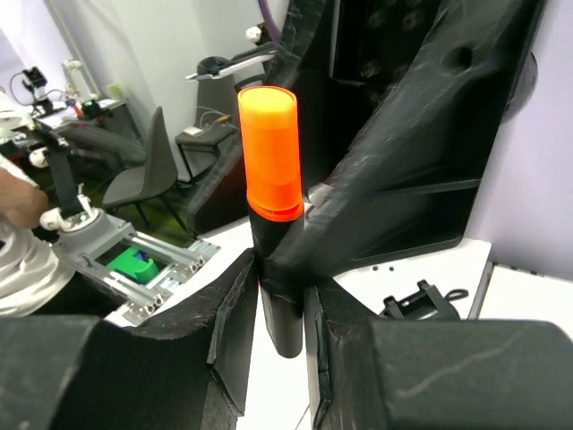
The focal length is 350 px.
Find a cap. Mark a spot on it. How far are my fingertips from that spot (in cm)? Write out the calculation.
Where the fingertips would meet: pixel (280, 257), depth ≈ 14.9 cm
Cap: pixel (269, 165), depth ≈ 9.4 cm
Forward = object depth - fingertip depth = 9.4 - 14.9 = -5.5 cm
Right of the fingertips ≈ -0.1 cm
Down from the fingertips ≈ -3.2 cm
Total distance = √(forward² + right² + down²) = √((-5.5)² + (-0.1)² + (-3.2)²) = 6.4 cm
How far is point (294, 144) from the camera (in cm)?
9.3
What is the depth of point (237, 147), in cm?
12.6
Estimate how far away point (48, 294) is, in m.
0.859
